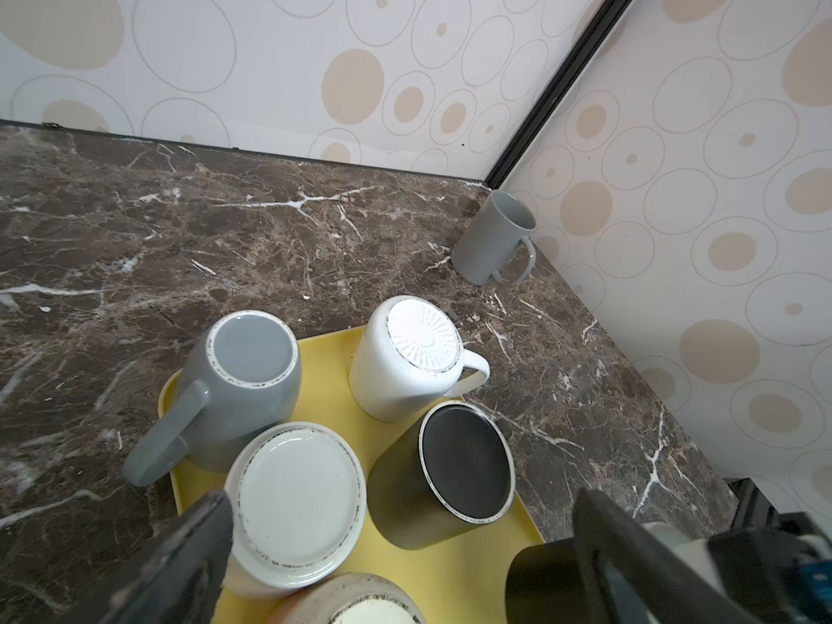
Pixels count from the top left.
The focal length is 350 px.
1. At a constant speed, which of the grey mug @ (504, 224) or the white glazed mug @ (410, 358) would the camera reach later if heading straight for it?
The grey mug.
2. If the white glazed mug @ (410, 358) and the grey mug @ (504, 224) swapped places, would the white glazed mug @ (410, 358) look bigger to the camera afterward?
No.
